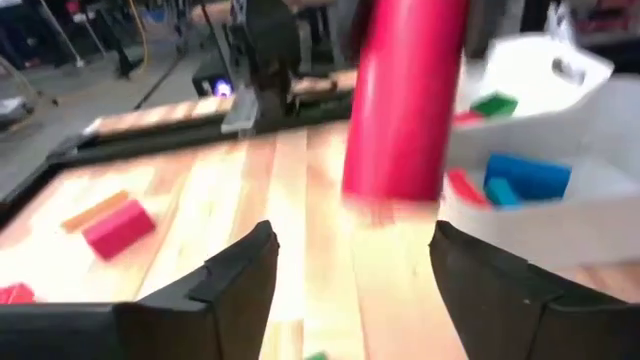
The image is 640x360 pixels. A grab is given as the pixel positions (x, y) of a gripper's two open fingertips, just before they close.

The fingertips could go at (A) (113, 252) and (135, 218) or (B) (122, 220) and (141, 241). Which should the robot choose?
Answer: B

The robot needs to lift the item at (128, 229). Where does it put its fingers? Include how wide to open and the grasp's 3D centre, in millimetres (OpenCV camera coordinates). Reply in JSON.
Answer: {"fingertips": [[86, 253], [160, 214]], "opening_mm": 82, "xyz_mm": [-221, 56, 358]}

